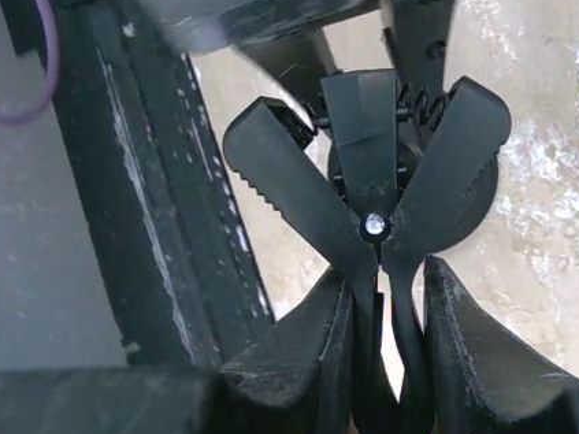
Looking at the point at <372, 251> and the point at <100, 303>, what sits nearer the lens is the point at <372, 251>.
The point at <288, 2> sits 11 cm from the camera.
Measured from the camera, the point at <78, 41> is 47 cm away.
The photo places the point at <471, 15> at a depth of 38 cm.
